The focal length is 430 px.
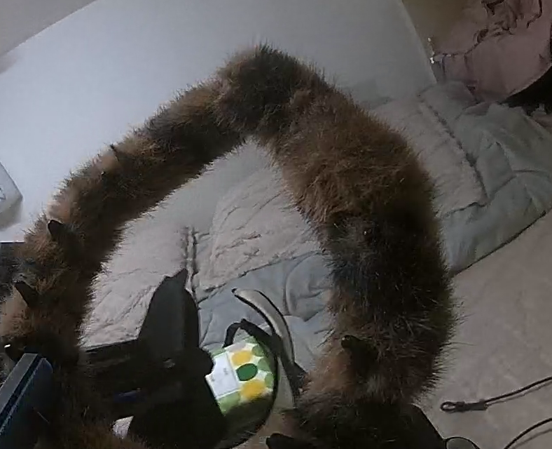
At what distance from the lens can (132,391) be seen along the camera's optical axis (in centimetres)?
18.1

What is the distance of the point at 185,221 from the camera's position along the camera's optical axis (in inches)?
47.47

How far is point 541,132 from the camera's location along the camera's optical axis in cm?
85.1

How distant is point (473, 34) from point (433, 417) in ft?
3.221

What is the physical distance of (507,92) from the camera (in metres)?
0.976

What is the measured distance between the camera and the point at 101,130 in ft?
3.648

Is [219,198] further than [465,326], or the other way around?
[219,198]

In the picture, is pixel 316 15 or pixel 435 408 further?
pixel 316 15

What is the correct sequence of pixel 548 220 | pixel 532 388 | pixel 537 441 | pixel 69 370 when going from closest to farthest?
pixel 69 370 → pixel 537 441 → pixel 532 388 → pixel 548 220

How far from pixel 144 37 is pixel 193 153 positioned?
44.58 inches

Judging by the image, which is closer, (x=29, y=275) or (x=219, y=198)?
(x=29, y=275)

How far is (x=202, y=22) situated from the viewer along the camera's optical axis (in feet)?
3.631

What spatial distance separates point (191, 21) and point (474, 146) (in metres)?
0.799

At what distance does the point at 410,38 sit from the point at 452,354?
3.342 ft

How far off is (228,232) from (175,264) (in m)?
0.145

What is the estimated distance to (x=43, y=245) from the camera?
11.0cm

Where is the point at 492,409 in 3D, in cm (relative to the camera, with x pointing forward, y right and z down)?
(46.8, 28.6, 22.4)

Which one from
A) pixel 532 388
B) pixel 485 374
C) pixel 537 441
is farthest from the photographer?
pixel 485 374

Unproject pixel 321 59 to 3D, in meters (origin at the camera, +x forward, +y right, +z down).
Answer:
(1.198, 0.146, -0.475)

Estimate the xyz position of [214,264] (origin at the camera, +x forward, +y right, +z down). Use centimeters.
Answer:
(92.9, -13.2, 8.6)

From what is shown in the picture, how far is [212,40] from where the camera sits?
3.686 feet

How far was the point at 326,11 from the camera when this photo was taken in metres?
1.171

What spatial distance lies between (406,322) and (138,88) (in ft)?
3.822
